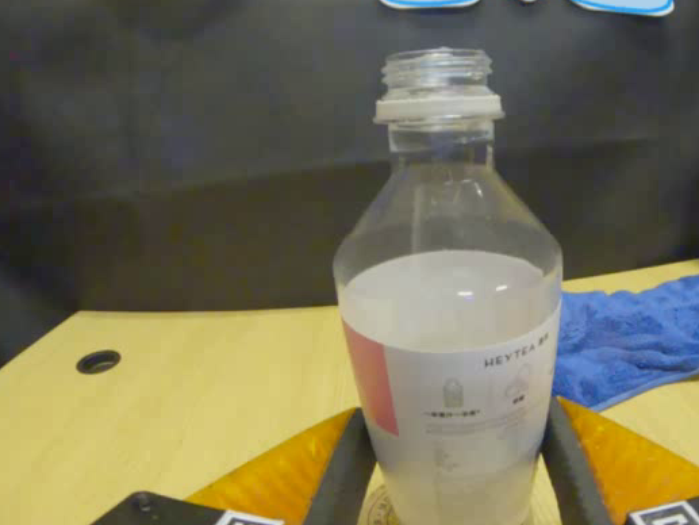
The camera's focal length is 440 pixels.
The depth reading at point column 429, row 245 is 0.09 m.
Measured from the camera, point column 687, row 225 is 0.47 m away.
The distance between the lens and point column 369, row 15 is 0.39 m.
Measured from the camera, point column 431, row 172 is 0.10 m away.
